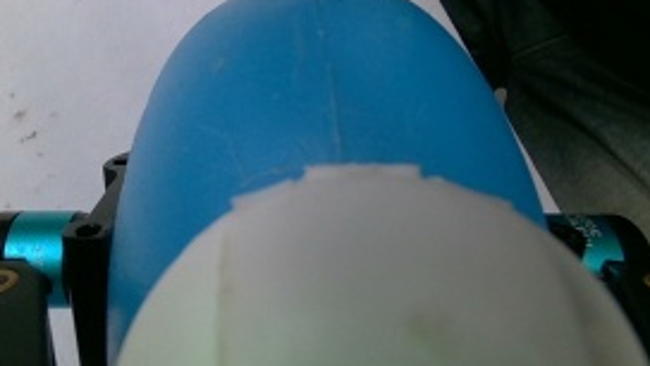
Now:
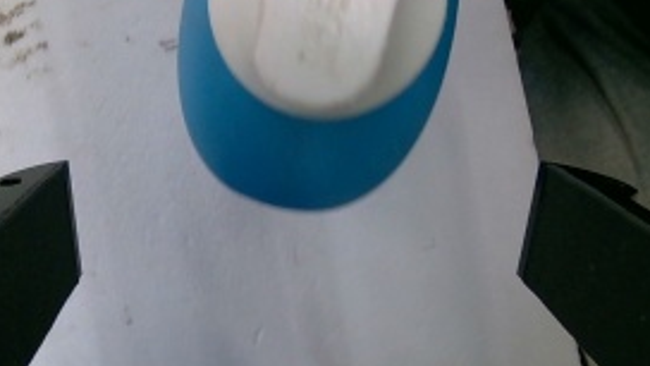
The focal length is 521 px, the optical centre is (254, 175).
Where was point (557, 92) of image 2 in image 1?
[562, 159]
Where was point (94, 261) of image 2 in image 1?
out of view
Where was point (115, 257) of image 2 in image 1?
out of view
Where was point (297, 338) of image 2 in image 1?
out of view
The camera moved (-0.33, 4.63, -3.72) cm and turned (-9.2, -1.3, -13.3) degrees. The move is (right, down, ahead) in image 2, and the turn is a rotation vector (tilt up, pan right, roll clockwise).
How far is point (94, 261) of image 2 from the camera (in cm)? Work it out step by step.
Same point in image 1: out of view, so can't triangulate
Depth: about 27.8 cm
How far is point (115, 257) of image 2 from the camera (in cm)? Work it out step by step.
Same point in image 1: out of view, so can't triangulate
Depth: about 27.8 cm
